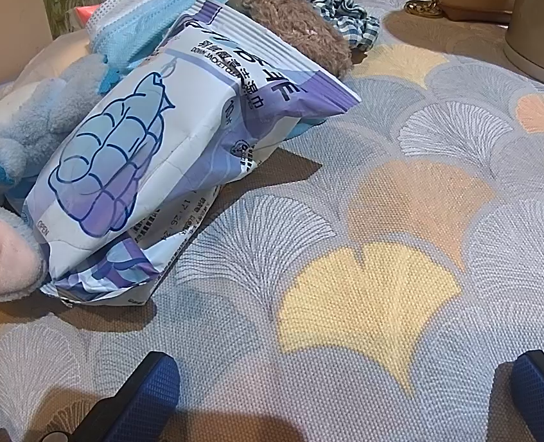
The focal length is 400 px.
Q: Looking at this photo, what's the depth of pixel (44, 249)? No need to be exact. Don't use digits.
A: Twelve centimetres
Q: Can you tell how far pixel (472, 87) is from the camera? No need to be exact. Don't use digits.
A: Nineteen centimetres
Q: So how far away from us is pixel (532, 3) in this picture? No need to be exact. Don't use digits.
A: Seventeen centimetres
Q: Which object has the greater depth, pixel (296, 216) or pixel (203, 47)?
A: Pixel (296, 216)
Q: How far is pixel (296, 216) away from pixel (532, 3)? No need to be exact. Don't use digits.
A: Nineteen centimetres
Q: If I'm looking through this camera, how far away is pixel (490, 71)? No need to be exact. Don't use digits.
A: Twenty centimetres
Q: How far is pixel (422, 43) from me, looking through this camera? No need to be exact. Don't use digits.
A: Twenty-two centimetres
